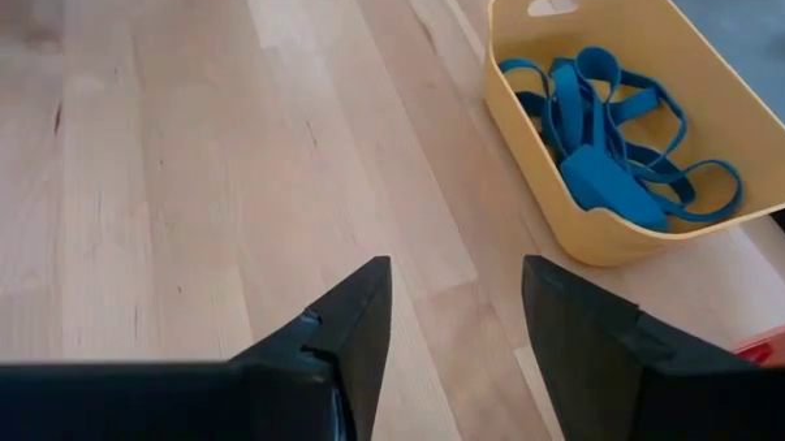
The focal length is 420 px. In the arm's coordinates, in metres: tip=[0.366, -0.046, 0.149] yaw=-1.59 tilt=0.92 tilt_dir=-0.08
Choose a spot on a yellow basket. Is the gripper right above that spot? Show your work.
Yellow basket: at (637, 116)
Where the gripper would land: (410, 377)
Error right in the picture ~ 0.173 m
Error up in the picture ~ 0.190 m
Picture right, in the arm's axes = (cos(yaw), sin(yaw)) = (cos(-1.59), sin(-1.59)) = (-0.019, -1.000)
Picture up, in the arm's axes = (-sin(yaw), cos(yaw)) = (1.000, -0.019)
Move = error right * picture right + error up * picture up = 0.173 * (-0.019, -1.000) + 0.190 * (1.000, -0.019) = (0.187, -0.177) m
Target = tip + move = (0.366, -0.046) + (0.187, -0.177) = (0.553, -0.223) m
Distance to move = sqrt(0.187**2 + (-0.177)**2) = 0.257 m
Lined up (within 0.02 m)? 0.257 >= 0.02, so no
